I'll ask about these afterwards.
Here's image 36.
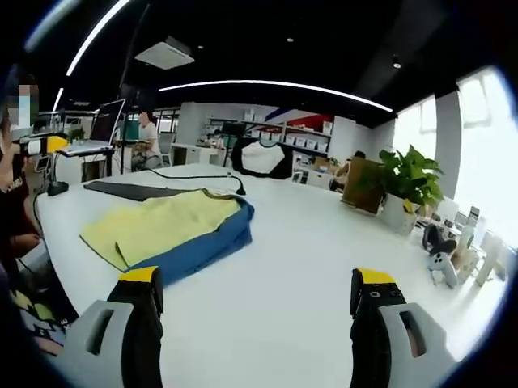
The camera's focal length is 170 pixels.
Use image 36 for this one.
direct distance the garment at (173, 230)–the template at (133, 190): 0.29 metres
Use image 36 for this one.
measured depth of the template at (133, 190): 0.45 metres
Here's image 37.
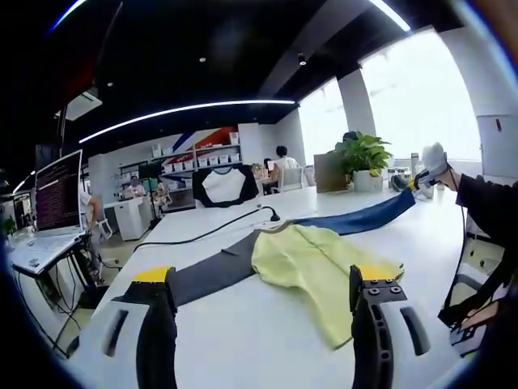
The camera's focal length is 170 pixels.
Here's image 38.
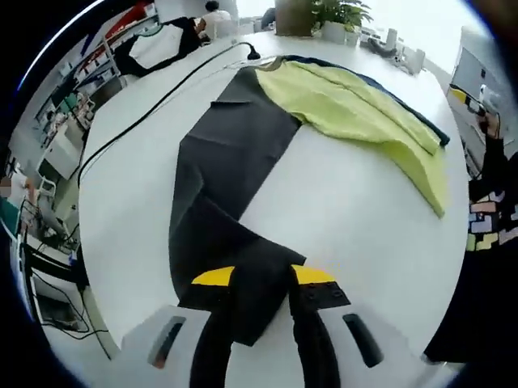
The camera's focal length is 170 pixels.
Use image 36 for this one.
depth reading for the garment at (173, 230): 0.29 metres
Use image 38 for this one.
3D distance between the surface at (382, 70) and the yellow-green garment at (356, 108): 0.44 metres
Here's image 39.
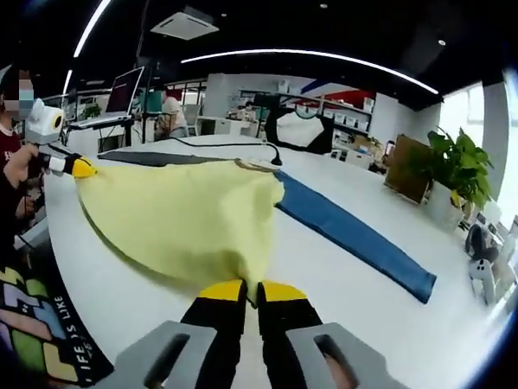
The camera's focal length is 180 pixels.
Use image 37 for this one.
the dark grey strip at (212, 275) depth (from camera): 0.31 metres
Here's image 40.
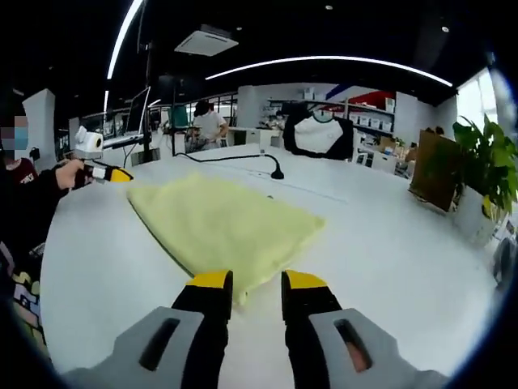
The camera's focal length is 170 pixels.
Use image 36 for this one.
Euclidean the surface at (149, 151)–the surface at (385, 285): 2.61 metres
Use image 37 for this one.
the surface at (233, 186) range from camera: 1.24 metres
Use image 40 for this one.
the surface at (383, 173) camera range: 0.69 metres
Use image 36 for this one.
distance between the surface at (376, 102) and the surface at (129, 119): 4.72 metres
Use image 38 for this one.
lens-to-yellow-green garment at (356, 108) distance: 0.21 metres
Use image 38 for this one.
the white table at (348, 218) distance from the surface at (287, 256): 0.06 metres
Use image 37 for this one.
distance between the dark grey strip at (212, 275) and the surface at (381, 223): 0.48 metres
